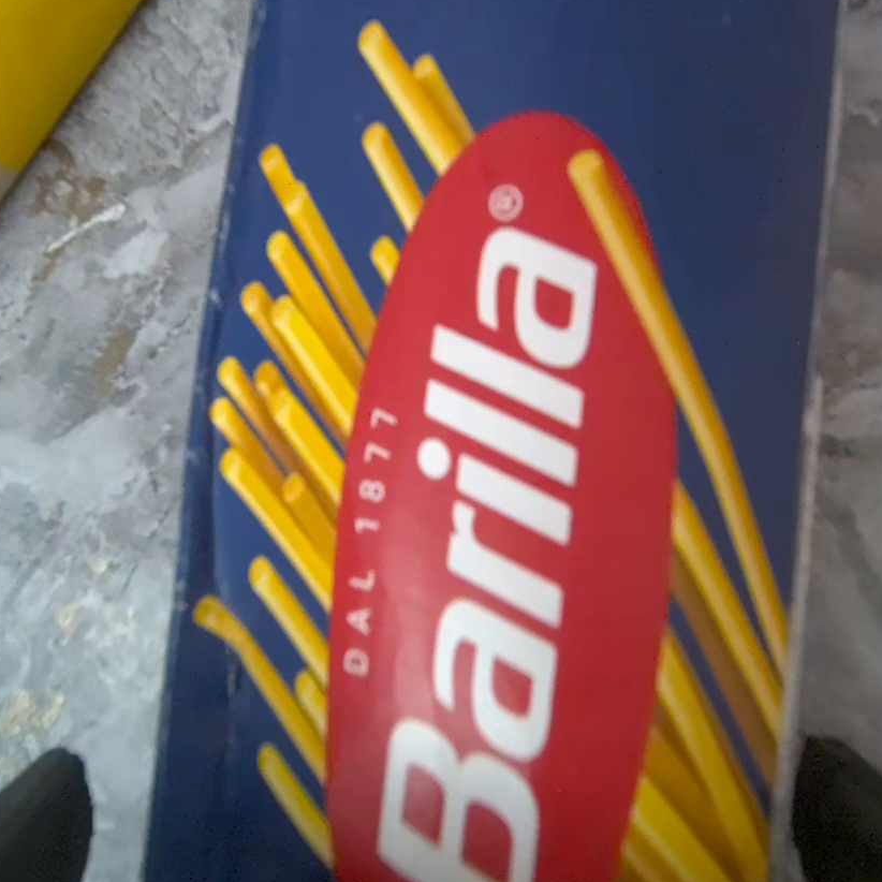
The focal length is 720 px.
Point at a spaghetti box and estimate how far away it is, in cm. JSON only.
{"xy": [493, 578], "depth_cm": 6.8}
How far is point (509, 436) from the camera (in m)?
0.07
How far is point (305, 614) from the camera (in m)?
0.07
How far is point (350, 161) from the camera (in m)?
0.08
